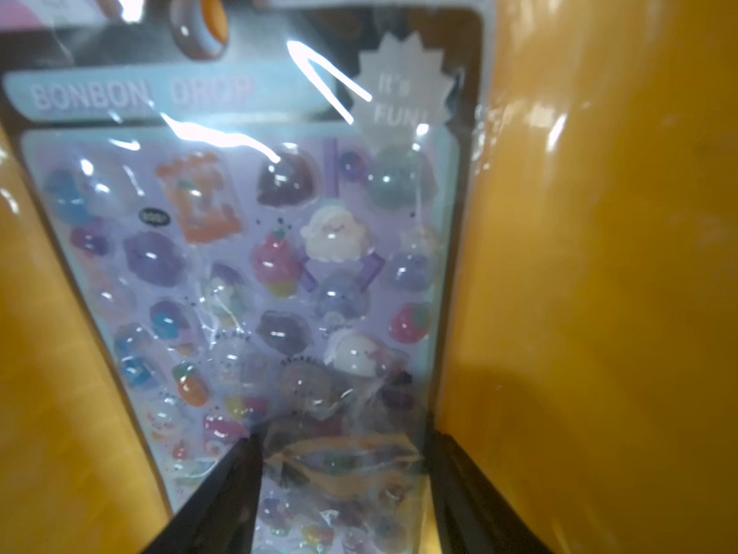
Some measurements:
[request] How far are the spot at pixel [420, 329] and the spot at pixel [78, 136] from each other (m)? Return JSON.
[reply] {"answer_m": 0.085}
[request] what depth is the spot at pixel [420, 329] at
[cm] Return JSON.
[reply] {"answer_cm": 8.4}
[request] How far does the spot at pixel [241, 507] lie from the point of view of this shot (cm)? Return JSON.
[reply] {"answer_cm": 7.8}
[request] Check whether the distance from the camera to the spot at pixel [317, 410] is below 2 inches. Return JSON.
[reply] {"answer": false}
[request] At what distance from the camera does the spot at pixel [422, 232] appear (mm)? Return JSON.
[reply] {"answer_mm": 72}
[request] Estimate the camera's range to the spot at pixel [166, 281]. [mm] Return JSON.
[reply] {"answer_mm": 73}
